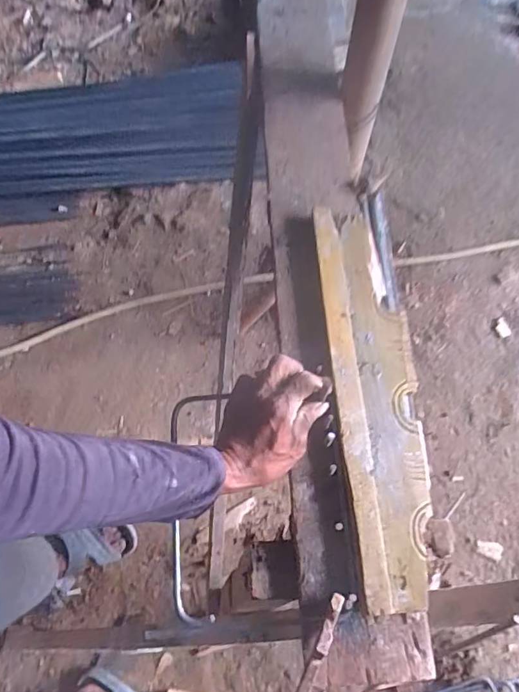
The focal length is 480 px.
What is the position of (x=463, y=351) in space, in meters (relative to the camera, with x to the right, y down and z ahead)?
(0.580, 0.015, 1.349)

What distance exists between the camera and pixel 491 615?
0.434 meters

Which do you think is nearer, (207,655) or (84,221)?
(207,655)

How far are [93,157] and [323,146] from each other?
5.032ft

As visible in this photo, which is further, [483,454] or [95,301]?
[95,301]

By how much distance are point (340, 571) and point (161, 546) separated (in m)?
0.897

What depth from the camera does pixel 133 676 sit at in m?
1.110

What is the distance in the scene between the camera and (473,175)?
62.76 inches

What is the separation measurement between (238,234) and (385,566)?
50.3 centimetres

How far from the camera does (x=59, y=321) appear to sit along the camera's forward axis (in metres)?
1.582

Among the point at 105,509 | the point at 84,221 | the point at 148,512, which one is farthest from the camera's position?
the point at 84,221

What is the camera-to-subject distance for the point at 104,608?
1180mm

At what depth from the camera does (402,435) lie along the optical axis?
1.594 ft

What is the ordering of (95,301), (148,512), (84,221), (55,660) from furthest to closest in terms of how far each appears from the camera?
(84,221)
(95,301)
(55,660)
(148,512)

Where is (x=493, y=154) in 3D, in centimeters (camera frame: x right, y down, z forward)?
(77.9, -63.6, 159.3)

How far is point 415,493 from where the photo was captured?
460 millimetres

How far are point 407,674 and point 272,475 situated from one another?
0.694ft

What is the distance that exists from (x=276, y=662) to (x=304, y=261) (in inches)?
39.01

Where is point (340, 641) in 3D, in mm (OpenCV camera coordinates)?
(75, 271, 432)

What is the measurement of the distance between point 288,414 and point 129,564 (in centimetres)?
96.1

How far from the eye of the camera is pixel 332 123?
0.679 m

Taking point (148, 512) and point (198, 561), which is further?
point (198, 561)

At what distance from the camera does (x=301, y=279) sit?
0.574 m
